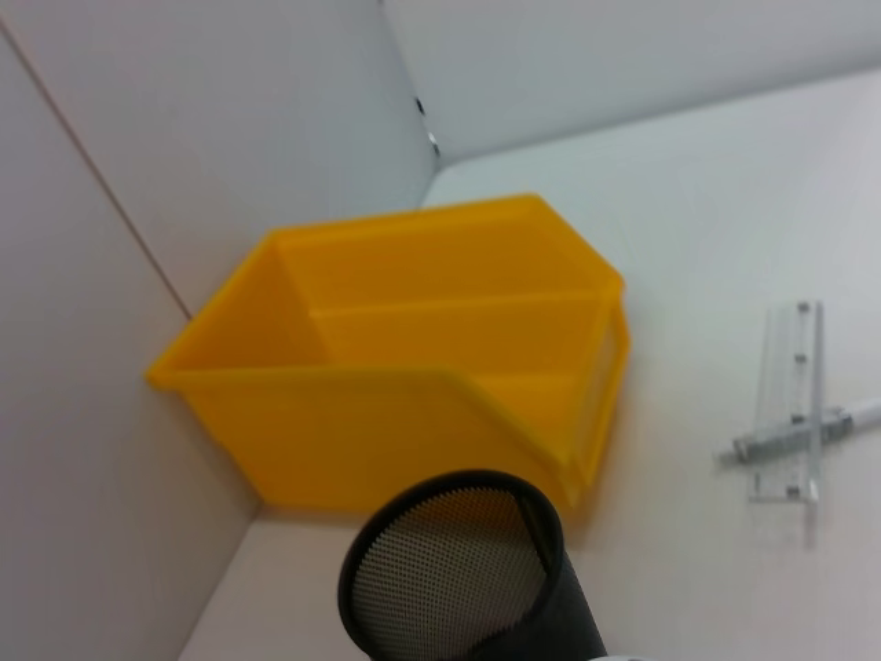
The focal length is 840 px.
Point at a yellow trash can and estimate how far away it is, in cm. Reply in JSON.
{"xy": [415, 401], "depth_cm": 37.4}
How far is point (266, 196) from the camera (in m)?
0.550
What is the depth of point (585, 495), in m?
0.429
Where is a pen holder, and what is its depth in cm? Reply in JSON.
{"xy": [460, 584], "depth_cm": 34.7}
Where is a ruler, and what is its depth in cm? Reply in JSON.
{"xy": [793, 401], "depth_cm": 41.7}
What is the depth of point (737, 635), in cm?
34.3
